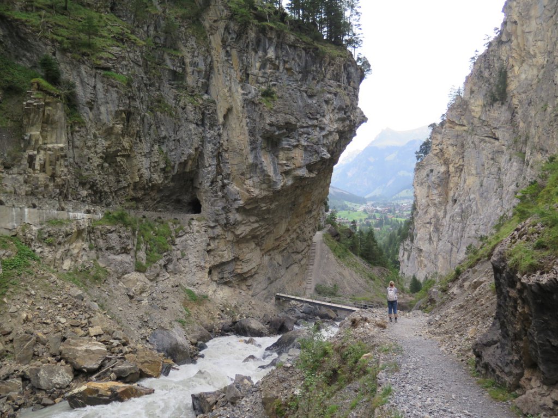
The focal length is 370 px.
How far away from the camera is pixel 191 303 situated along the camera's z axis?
25.5 meters

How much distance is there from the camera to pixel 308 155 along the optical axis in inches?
1271

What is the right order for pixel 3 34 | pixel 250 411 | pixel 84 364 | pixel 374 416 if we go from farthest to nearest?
pixel 3 34, pixel 84 364, pixel 250 411, pixel 374 416

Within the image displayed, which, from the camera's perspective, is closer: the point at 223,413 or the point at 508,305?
the point at 508,305

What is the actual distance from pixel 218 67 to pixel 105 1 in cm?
889

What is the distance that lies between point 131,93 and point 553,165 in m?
23.0

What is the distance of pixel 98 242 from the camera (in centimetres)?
2094

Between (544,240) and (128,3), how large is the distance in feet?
99.2

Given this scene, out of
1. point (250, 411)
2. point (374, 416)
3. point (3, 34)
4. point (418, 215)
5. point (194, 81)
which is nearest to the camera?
point (374, 416)

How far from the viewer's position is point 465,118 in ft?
159

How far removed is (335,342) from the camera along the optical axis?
43.7 ft

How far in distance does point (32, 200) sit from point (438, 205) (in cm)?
5020

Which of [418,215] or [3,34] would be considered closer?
[3,34]

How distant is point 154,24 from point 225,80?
6.60m

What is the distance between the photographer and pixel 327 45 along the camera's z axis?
3647cm

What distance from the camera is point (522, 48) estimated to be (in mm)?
37750

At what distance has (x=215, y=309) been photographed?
27.1 meters

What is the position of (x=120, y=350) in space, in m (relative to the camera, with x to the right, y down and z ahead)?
(-6.95, 6.24, 16.22)

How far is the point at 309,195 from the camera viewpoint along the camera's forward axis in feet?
121

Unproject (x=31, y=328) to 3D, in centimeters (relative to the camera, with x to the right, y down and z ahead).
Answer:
(-987, 477, 1472)

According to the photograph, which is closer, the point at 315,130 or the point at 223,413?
the point at 223,413

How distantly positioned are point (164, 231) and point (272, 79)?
15496mm

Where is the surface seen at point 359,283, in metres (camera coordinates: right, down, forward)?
(9.01, 8.28, 41.09)
